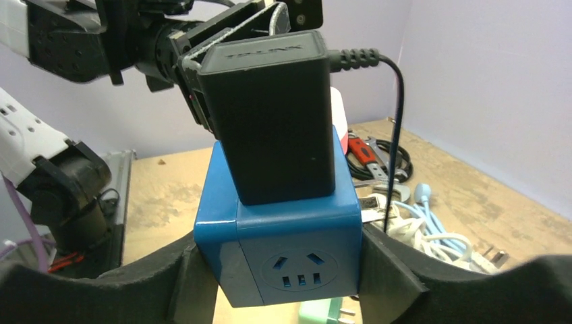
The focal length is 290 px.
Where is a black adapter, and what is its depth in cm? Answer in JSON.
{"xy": [263, 74], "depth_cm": 7.5}
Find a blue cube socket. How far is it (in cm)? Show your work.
Location: (280, 248)
Edge pixels: (195, 225), (360, 222)
Apparent size = √((360 − 195)² + (225 − 222)²) = 165 px
Real size ≈ 5.6 cm
Distance from the camera = focal length × real size / apparent size = 290 × 5.6 / 165 = 9.8 cm
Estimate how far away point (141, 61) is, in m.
0.263
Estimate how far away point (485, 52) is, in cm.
61.5
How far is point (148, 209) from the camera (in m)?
0.512
